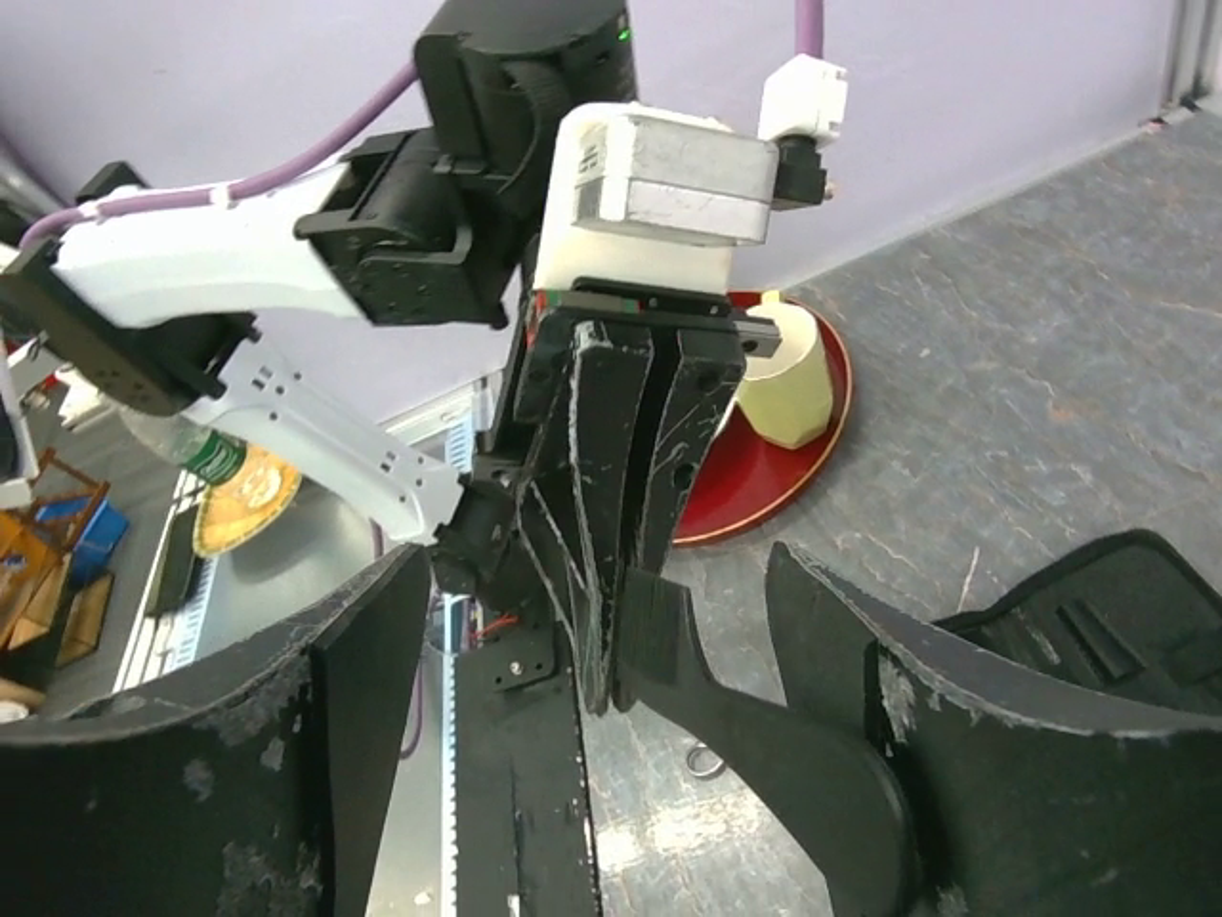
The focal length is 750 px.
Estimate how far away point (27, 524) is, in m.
2.574
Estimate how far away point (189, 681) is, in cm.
8.4
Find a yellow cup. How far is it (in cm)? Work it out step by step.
Position in the image: (787, 386)
Endpoints: (784, 302), (784, 446)
Span in pixels = 446 - 302 = 144 px
Physical span ≈ 12.2 cm
Distance = focal length * physical span / span in pixels = 750 * 12.2 / 144 = 63.5 cm
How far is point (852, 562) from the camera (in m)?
0.584
